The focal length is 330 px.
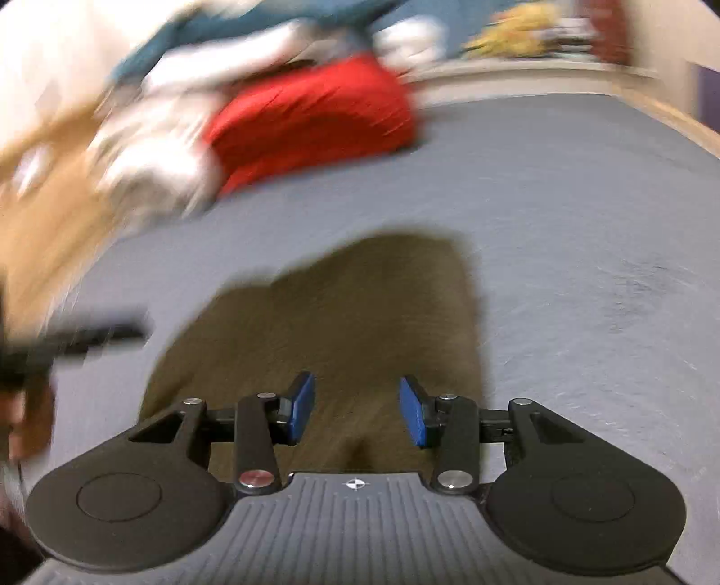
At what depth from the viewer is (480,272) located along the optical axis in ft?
1.245

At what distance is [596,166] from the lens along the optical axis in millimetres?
494

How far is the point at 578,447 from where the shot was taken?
6.0 cm

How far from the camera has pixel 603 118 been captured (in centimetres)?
69.0

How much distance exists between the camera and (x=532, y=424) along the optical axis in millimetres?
75

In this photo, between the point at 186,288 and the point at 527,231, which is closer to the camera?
the point at 527,231

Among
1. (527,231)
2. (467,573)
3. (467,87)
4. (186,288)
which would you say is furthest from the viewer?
(467,87)

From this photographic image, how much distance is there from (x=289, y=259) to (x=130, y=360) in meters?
0.327

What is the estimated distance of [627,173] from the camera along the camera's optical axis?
0.448 m

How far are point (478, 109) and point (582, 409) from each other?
3.435 feet

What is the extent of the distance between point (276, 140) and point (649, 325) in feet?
2.822

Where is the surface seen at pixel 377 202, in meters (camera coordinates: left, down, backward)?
(-0.029, -0.187, -0.591)

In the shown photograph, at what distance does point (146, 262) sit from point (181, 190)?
0.906 ft

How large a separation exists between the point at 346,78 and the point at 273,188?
346mm

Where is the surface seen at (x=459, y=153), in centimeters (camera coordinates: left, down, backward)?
(-21.9, -33.9, -67.2)

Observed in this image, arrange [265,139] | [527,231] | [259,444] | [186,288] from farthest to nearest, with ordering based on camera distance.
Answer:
1. [265,139]
2. [186,288]
3. [527,231]
4. [259,444]

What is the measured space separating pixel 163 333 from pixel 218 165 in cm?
59.0

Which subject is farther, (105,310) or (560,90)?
(560,90)

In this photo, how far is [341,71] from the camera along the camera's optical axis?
70.4 centimetres

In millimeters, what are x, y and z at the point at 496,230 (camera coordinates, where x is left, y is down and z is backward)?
(-186, -104, -431)

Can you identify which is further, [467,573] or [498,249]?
[498,249]

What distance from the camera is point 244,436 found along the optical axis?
0.073 meters

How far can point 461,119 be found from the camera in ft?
2.894
